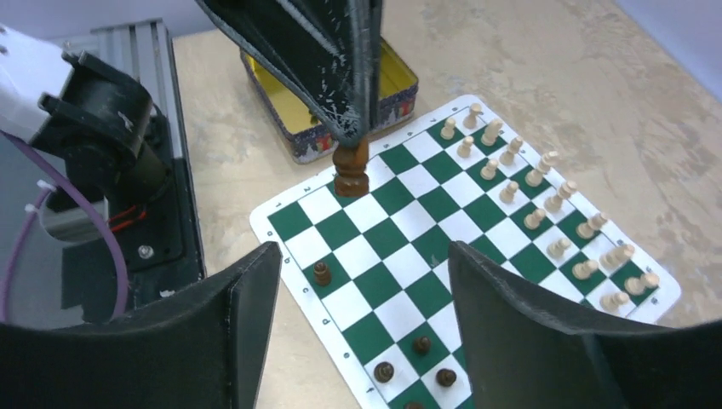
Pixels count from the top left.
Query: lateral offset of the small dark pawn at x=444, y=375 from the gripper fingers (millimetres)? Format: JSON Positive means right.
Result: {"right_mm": 69}
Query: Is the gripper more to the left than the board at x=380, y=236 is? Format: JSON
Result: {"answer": true}
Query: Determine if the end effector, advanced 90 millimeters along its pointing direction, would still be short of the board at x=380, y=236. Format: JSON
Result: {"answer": true}
